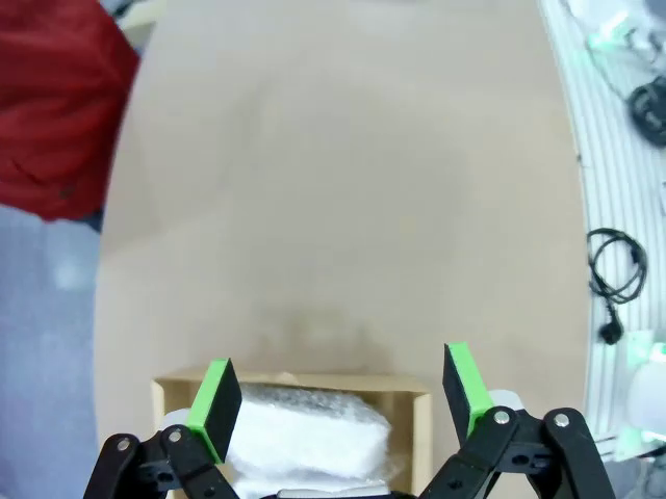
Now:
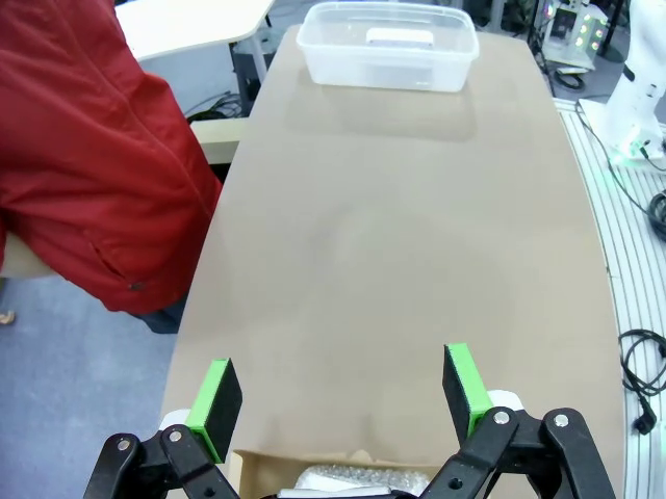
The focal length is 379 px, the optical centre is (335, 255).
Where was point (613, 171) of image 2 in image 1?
[591, 53]
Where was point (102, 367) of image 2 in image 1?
[65, 274]
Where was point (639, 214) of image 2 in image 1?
[618, 104]
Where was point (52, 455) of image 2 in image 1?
[32, 375]
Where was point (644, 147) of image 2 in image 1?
[629, 34]
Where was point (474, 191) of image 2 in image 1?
[425, 62]
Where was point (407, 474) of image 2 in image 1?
[338, 395]
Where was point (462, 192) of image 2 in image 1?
[411, 63]
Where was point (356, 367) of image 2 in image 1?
[286, 267]
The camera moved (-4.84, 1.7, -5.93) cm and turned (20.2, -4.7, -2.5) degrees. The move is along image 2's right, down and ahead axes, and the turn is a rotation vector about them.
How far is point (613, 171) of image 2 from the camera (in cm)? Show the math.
Match in image 1: (591, 53)
Lens distortion: too large to triangulate
Estimated depth ≈ 70.7 cm
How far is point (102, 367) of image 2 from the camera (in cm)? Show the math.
Match in image 1: (65, 274)
Lens distortion: too large to triangulate
Estimated depth ≈ 136.9 cm
